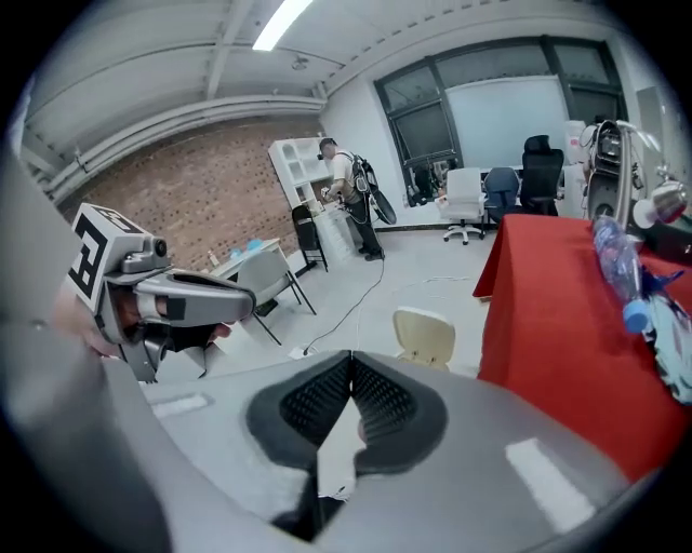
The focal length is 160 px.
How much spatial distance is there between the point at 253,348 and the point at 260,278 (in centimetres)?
81.0

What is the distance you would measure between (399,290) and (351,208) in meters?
1.094

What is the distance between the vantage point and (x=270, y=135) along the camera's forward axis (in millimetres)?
1821

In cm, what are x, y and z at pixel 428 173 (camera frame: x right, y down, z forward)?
(124.0, -158.5, 221.4)

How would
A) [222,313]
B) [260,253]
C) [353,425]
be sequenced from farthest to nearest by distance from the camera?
[260,253]
[353,425]
[222,313]

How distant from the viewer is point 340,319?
138.0 centimetres

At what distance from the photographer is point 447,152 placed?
183.4 centimetres

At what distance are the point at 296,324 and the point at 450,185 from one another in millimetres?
2495

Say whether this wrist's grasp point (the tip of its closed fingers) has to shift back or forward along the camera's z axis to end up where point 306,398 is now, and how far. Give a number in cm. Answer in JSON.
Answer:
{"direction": "back", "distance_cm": 3.5}

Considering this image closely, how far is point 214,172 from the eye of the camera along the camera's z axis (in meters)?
1.451

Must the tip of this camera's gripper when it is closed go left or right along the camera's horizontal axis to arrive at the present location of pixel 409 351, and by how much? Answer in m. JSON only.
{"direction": "right", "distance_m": 0.213}

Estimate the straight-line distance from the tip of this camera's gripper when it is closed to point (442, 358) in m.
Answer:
0.480

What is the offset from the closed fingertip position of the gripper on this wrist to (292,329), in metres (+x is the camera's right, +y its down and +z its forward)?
(-0.540, 0.486, 1.340)

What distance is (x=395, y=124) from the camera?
78.50 inches

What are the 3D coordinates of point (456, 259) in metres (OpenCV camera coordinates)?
(1.110, -0.138, 1.529)

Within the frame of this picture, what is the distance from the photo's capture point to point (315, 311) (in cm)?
152.8

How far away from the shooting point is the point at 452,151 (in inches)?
69.96

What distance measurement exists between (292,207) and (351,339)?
202.0 centimetres

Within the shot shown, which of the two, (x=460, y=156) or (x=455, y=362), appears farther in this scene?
(x=460, y=156)

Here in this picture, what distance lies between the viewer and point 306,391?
72 mm

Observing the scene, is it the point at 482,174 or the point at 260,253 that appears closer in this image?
the point at 260,253

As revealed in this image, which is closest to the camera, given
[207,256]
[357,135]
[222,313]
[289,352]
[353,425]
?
[222,313]

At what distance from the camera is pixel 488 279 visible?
475mm

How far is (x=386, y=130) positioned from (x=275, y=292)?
105.60 inches

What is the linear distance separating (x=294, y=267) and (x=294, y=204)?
0.927 m

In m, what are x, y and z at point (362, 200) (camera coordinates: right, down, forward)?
(0.142, -0.842, 1.794)

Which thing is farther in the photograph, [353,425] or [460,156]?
[460,156]
